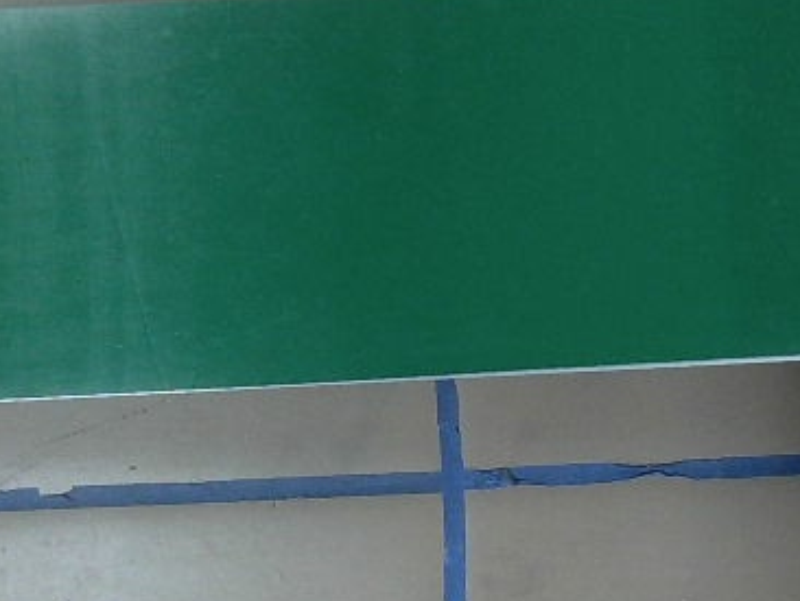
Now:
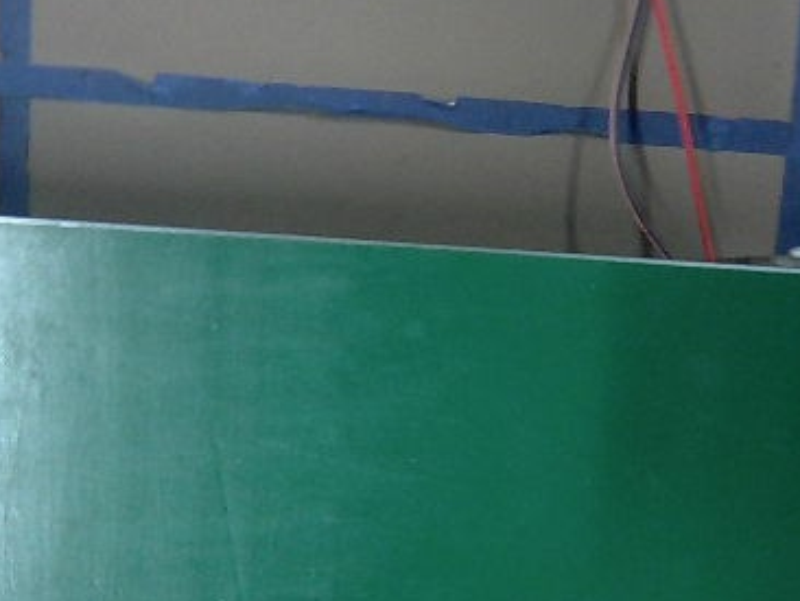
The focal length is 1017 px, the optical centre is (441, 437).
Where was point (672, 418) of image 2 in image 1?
out of view
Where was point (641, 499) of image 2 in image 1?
out of view
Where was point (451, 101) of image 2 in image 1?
out of view
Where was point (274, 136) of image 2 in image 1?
out of view
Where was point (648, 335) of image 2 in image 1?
out of view
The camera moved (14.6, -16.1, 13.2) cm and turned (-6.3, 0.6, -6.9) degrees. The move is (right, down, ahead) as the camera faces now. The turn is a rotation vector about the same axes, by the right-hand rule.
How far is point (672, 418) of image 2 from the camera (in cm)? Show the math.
Same point in image 1: out of view, so can't triangulate
Depth ≈ 24.9 cm
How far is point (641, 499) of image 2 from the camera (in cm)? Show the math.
Same point in image 1: out of view, so can't triangulate
Depth ≈ 25.2 cm
